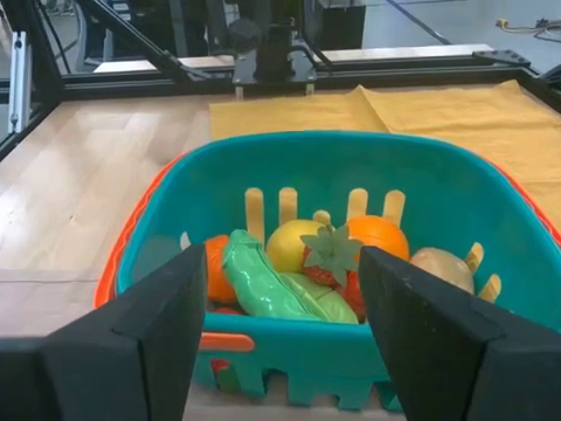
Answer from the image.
(1) For this photo, is the surface at x=314, y=22 or the yellow round fruit at x=295, y=243 closer to the camera?
1) the yellow round fruit at x=295, y=243
2) the surface at x=314, y=22
Solution: 1
(2) How far is the surface at x=16, y=128 beyond the surface at x=25, y=331 as seen from the camera?
1) 231 millimeters
2) 119 millimeters
Solution: 1
(3) Which is closest to the camera between the surface at x=47, y=230 and the green leafy cap at x=333, y=253?
1) the surface at x=47, y=230
2) the green leafy cap at x=333, y=253
Solution: 2
(4) distance from camera to the surface at x=547, y=161?
1) 626 millimeters
2) 287 millimeters
3) 925 millimeters
4) 424 millimeters
Solution: 4
(5) Where along the depth axis is the surface at x=480, y=80, counting from the camera?
1) 588 millimeters
2) 279 millimeters
3) 132 millimeters
Solution: 1
(6) So how far away from us is the surface at x=312, y=330 in this picture?
1) 73 millimeters
2) 206 millimeters
3) 146 millimeters
4) 103 millimeters
Solution: 3
